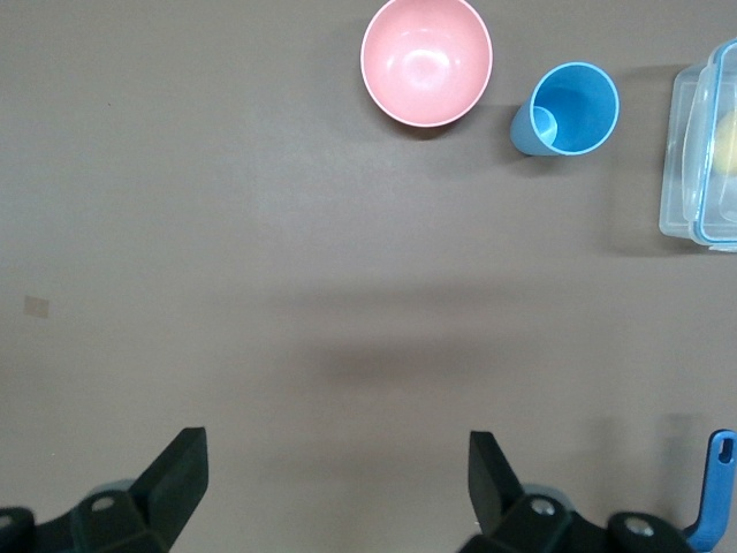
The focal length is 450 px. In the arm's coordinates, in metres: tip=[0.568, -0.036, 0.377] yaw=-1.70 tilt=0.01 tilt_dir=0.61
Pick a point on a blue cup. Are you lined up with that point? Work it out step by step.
Blue cup: pixel (569, 115)
Going straight down, the gripper lands at: (361, 293)
Gap right in the picture ≈ 0.227 m
Gap up in the picture ≈ 0.197 m
Picture right, in the arm's axes = (cos(yaw), sin(yaw)) = (cos(-1.70), sin(-1.70)) = (-0.129, -0.992)
Picture up, in the arm's axes = (-sin(yaw), cos(yaw)) = (0.992, -0.129)
Move = gap right * picture right + gap up * picture up = 0.227 * (-0.129, -0.992) + 0.197 * (0.992, -0.129) = (0.166, -0.251) m
Goal = tip + move = (0.568, -0.036) + (0.166, -0.251) = (0.734, -0.287) m
Length of the move = sqrt(0.166^2 + (-0.251)^2) = 0.301 m
Lined up (within 0.02 m)? 0.301 >= 0.02, so no
